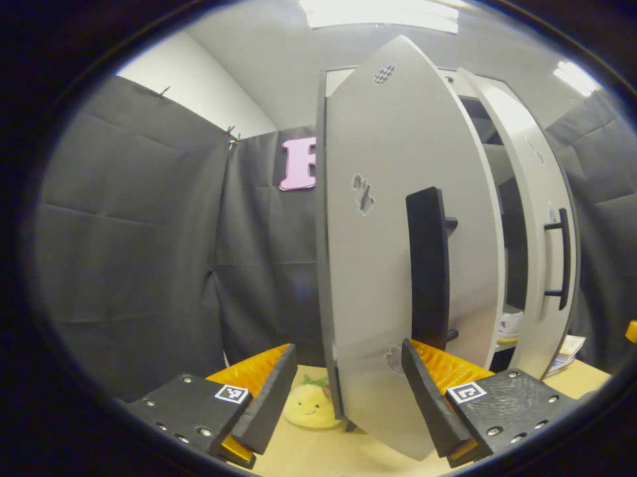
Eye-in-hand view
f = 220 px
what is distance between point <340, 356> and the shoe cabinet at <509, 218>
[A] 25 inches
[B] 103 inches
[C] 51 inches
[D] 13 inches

A

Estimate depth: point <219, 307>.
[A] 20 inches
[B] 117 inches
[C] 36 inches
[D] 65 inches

C

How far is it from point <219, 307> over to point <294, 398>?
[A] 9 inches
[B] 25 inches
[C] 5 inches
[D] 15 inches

B

